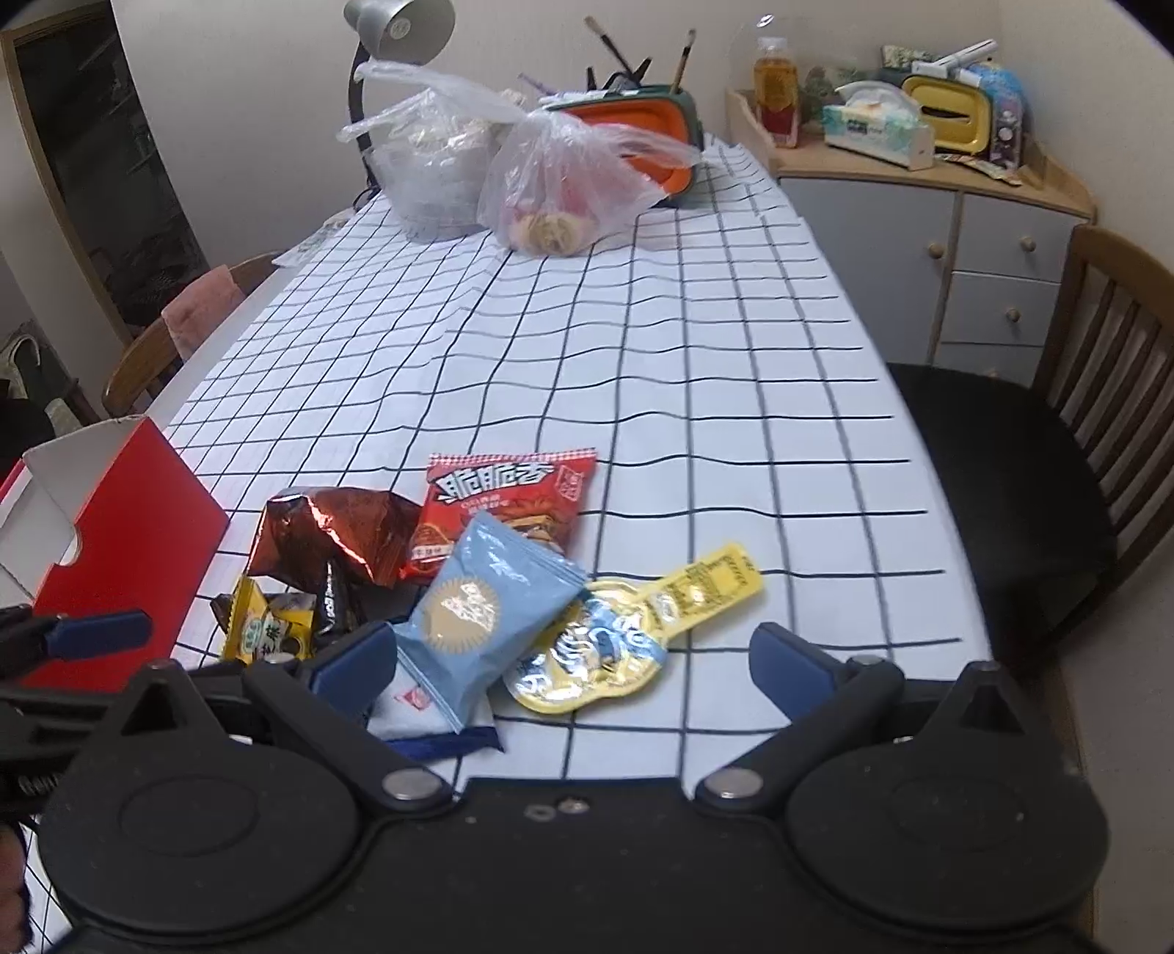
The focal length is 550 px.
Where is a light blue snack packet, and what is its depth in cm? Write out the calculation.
Pixel: (499, 591)
Edge pixels: (418, 682), (536, 543)
Size in the image = √((536 - 418)² + (682 - 543)²) = 182 px
Physical size ≈ 8.0 cm
Distance = focal length · physical size / size in the image = 550 · 8.0 / 182 = 24.2 cm
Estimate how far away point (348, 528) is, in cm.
25.0
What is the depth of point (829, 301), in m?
0.397
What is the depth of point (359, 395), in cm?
42.3
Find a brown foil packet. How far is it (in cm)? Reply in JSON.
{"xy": [307, 525], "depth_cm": 24.8}
